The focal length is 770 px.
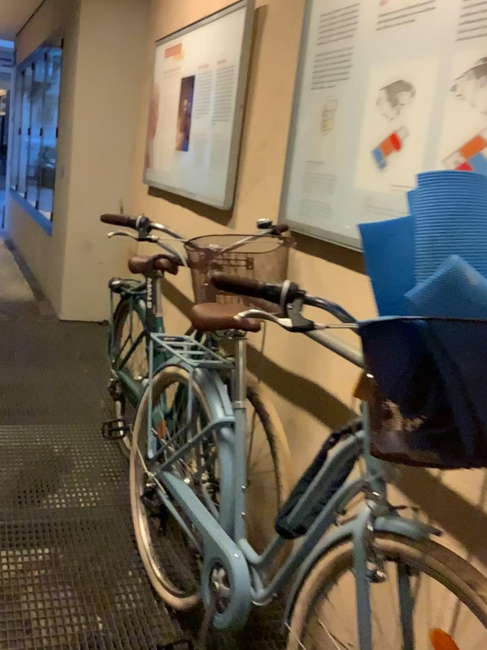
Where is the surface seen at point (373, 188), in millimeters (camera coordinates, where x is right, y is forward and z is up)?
(367, 2168, 386)

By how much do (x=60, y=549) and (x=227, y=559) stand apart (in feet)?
3.23

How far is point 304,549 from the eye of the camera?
5.42ft

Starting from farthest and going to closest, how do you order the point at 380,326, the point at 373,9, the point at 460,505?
the point at 373,9, the point at 460,505, the point at 380,326

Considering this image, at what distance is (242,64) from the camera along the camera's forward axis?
3360mm

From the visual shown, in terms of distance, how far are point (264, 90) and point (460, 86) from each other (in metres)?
1.47

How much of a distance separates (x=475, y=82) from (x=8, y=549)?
206 centimetres

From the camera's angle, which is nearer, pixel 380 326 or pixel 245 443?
pixel 380 326

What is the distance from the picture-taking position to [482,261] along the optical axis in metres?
1.34

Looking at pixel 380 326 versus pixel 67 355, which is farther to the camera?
pixel 67 355

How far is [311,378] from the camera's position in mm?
2450

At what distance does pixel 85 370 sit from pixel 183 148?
144cm

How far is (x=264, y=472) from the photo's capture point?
246 centimetres

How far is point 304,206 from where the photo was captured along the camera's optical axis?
8.67ft

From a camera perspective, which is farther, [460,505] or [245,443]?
[245,443]

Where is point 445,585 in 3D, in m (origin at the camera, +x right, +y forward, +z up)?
(0.34, 1.30, -0.44)

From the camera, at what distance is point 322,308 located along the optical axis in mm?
2380

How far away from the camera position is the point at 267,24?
3.14 m

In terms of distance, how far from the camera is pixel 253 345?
2.71 meters

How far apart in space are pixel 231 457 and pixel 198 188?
2098 millimetres

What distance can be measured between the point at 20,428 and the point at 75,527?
0.97 metres

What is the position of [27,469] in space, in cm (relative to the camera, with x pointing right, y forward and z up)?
(-88, 320, -59)

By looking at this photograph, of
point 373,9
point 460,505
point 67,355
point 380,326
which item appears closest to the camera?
point 380,326
